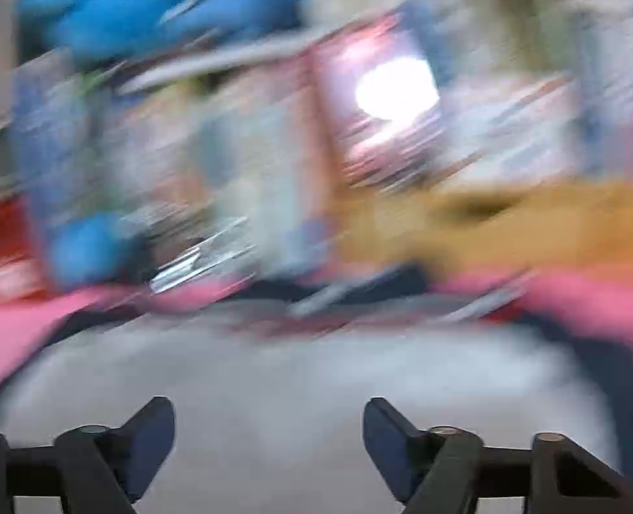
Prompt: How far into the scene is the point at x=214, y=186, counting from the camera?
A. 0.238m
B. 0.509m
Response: B. 0.509m

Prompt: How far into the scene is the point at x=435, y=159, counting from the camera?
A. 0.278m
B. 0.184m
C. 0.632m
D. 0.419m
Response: D. 0.419m

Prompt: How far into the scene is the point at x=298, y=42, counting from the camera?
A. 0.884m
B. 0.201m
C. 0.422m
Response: C. 0.422m

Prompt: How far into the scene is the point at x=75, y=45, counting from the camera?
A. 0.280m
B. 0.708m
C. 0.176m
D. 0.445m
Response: D. 0.445m

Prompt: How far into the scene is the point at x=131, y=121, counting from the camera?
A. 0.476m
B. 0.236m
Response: A. 0.476m

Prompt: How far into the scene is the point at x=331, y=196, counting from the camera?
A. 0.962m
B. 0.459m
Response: B. 0.459m

